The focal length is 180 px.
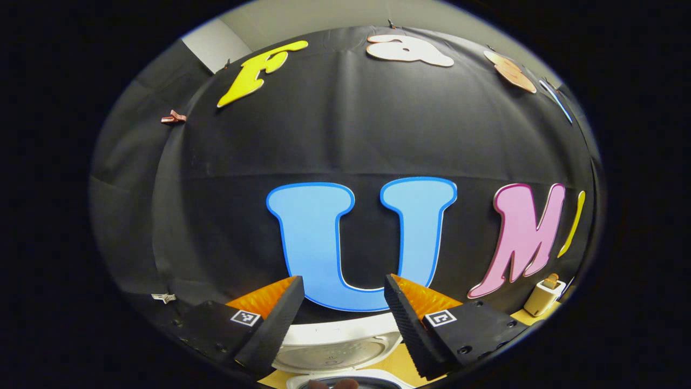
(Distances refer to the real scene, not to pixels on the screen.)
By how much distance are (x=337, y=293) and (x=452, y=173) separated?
298mm

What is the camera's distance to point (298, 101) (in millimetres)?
270

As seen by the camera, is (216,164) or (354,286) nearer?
(354,286)

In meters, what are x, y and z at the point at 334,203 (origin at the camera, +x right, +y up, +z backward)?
(-0.016, -0.010, -0.260)

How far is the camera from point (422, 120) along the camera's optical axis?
0.755 feet

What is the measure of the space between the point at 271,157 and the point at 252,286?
0.325m

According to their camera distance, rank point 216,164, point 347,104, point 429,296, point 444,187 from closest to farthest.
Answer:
1. point 429,296
2. point 444,187
3. point 347,104
4. point 216,164

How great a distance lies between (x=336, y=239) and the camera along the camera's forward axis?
0.866 ft

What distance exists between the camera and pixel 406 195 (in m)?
0.240

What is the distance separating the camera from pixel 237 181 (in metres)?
0.295

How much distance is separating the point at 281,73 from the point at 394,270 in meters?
0.522

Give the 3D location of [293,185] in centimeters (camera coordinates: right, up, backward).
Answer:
(-8.3, 2.3, -27.0)

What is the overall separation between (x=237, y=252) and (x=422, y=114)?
47.0 centimetres

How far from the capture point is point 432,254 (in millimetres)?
239

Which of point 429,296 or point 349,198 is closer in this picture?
point 429,296

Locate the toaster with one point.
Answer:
(544, 295)

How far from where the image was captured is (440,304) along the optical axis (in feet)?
0.257

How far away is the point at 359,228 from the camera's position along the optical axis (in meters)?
0.258
